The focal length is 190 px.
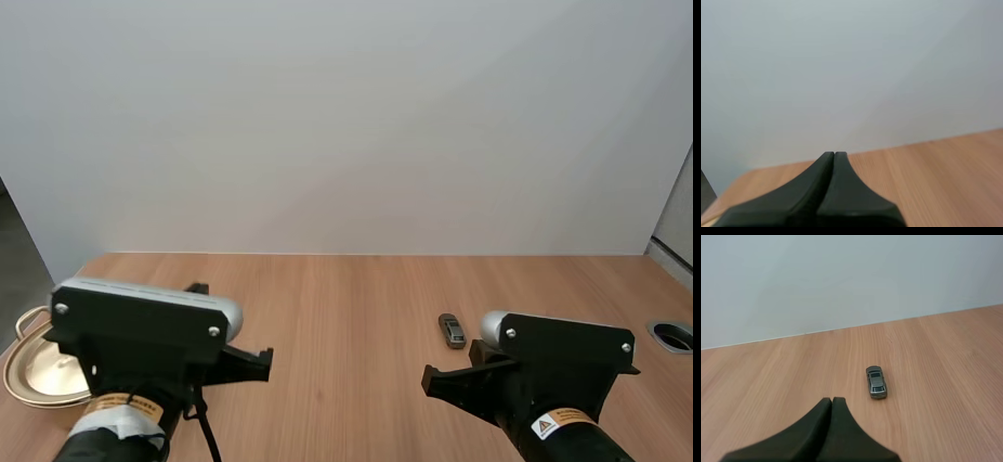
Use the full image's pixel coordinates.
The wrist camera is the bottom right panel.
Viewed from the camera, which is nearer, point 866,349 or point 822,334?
point 866,349

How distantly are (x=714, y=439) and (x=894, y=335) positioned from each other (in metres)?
0.36

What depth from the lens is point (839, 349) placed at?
416 millimetres

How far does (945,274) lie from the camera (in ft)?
1.36

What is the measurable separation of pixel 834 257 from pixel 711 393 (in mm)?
365

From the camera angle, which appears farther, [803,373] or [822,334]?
[822,334]

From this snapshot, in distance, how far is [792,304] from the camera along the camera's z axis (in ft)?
1.52

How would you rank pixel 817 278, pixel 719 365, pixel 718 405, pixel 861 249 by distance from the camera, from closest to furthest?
pixel 718 405 → pixel 861 249 → pixel 817 278 → pixel 719 365

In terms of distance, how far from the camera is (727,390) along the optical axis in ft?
1.21

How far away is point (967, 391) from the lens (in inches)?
10.35

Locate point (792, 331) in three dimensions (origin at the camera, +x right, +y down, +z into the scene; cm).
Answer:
(-15.5, -4.4, 50.6)

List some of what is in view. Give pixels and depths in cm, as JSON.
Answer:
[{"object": "car", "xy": [876, 382], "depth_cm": 28.2}]

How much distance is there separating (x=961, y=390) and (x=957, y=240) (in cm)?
29.9

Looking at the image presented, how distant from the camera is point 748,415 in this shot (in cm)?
30.6

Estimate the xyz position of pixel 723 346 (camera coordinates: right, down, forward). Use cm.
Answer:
(-36.0, -0.6, 53.9)

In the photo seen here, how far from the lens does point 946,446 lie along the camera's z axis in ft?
0.68

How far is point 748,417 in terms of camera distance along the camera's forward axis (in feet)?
0.99

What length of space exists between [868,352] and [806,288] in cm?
20.4
